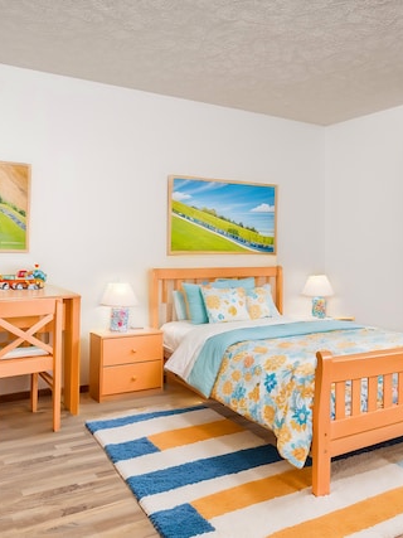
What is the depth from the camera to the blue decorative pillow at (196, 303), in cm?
429.9
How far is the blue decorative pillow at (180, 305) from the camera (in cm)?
446.5
